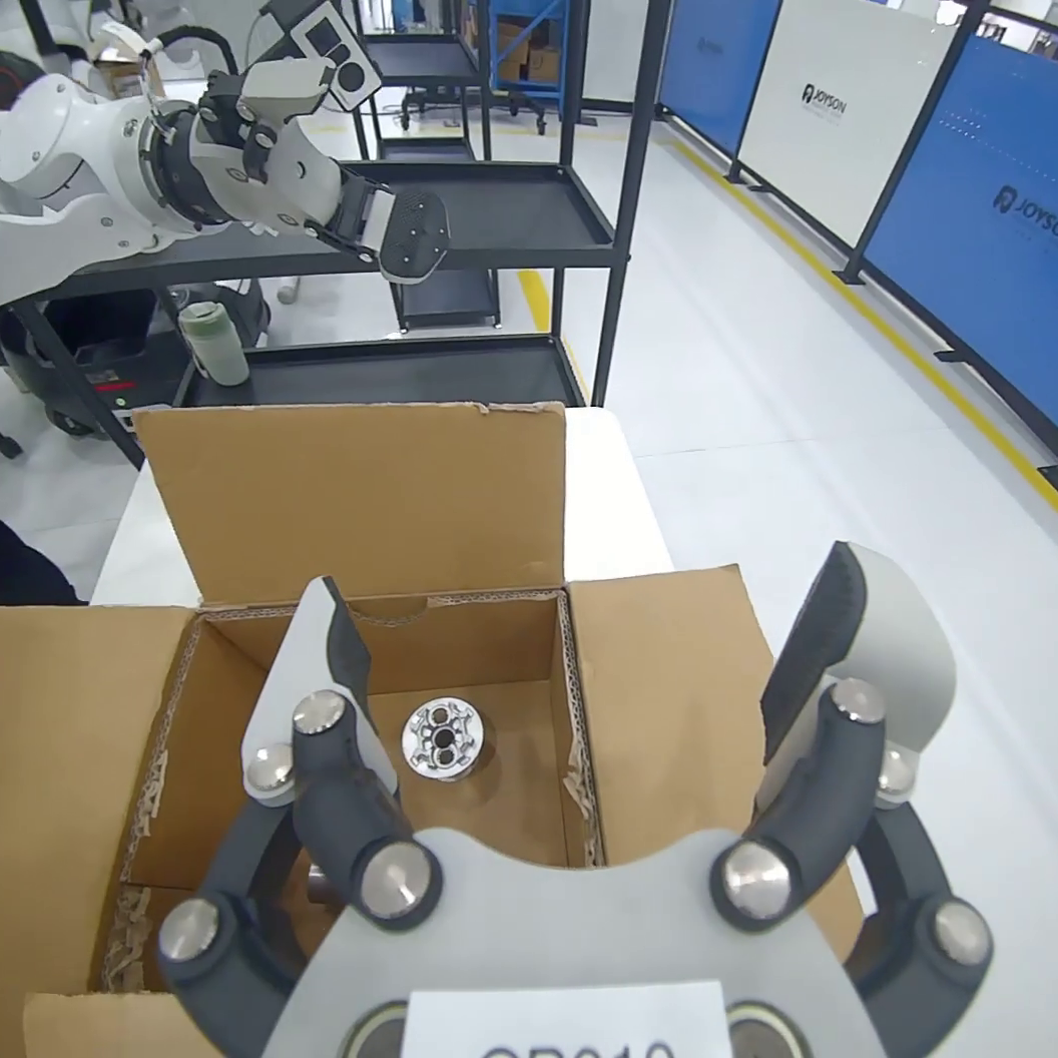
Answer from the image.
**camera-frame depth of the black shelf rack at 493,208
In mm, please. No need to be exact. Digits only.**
739

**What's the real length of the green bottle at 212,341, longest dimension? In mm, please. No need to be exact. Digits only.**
164

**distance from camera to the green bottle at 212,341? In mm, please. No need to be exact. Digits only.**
860

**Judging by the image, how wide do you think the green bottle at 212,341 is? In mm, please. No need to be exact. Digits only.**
89

